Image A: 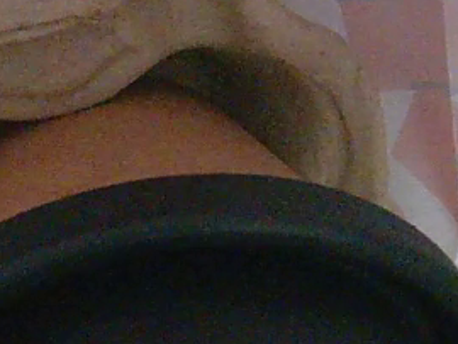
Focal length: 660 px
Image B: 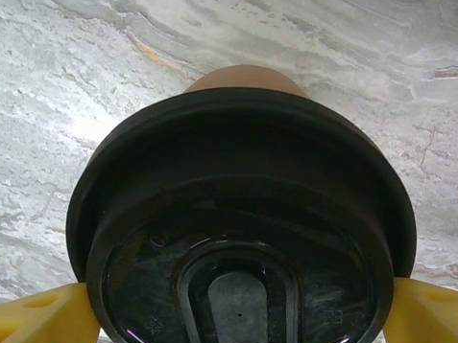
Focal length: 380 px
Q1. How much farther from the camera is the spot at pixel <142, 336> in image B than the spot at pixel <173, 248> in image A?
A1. 0.022 m.

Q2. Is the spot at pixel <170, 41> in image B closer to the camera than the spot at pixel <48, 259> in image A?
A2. No.

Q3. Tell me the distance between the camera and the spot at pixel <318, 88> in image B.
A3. Approx. 0.167 m.

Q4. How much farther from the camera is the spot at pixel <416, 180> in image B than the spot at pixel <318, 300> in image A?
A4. 0.113 m.

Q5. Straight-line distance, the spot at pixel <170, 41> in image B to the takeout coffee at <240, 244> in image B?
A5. Approx. 0.114 m.

